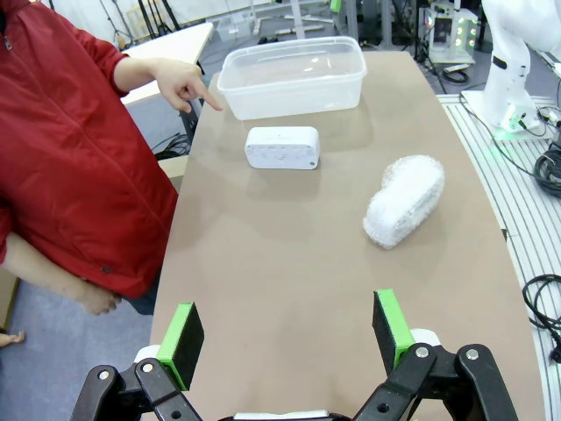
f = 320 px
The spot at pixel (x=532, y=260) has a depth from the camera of 54 centimetres.
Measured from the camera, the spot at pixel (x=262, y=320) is 45 centimetres away.
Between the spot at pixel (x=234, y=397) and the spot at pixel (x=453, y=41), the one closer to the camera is the spot at pixel (x=234, y=397).
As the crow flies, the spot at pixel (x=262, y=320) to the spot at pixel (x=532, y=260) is 59 centimetres.
